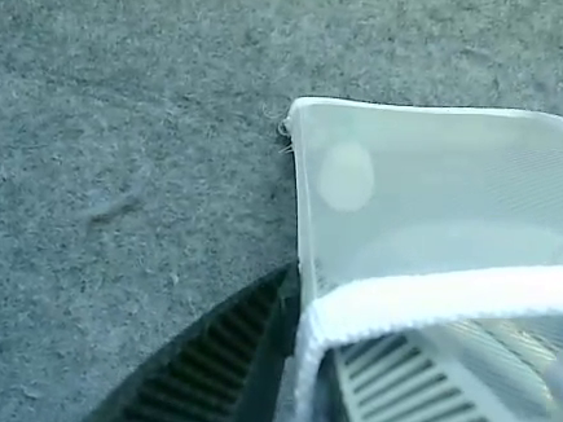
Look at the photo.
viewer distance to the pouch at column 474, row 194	26.3 cm
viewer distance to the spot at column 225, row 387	10.0 cm
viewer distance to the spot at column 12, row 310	29.9 cm
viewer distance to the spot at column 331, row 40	29.4 cm
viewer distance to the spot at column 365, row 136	27.5 cm
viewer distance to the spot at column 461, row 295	11.1 cm
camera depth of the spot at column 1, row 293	29.9 cm
